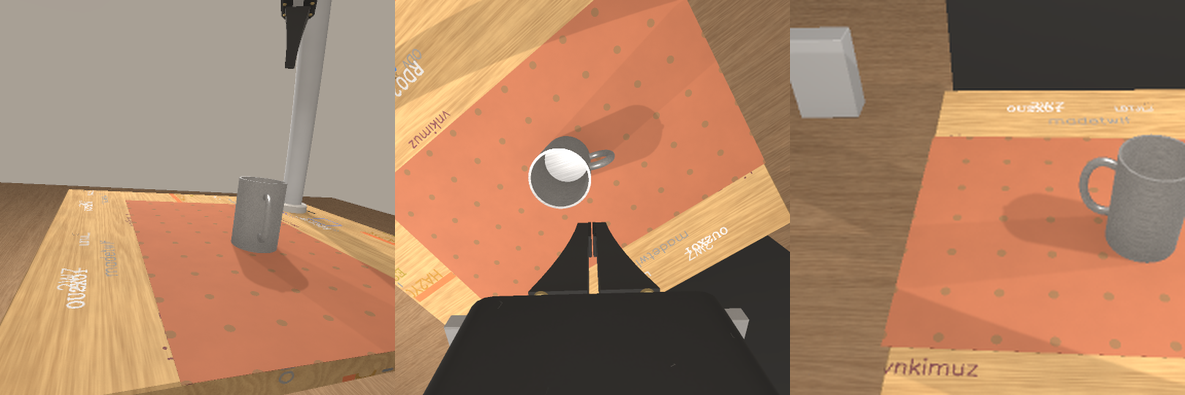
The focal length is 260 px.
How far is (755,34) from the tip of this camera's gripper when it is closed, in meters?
1.21

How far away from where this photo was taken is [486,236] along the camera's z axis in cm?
47.4

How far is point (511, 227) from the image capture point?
46.8 cm

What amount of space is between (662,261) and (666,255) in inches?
0.65

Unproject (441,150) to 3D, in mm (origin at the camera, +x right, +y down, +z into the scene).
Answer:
(-250, -76, 417)

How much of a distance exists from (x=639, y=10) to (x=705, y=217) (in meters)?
0.34

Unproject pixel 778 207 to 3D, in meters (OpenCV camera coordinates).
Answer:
(0.329, 0.018, 0.462)

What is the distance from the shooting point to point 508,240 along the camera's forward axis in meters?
0.48

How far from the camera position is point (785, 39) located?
99.3 centimetres

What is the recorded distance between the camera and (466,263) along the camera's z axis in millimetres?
495

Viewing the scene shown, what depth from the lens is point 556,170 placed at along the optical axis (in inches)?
16.82

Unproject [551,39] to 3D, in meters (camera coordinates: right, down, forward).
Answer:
(-0.059, -0.225, 0.364)

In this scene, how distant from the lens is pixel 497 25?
357 millimetres

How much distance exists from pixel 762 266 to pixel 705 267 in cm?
25.2

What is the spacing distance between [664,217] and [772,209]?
0.626 feet

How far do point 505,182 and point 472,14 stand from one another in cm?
24.5

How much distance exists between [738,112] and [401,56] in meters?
0.51

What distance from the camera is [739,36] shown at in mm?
987

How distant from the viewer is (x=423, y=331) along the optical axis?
4.901 ft
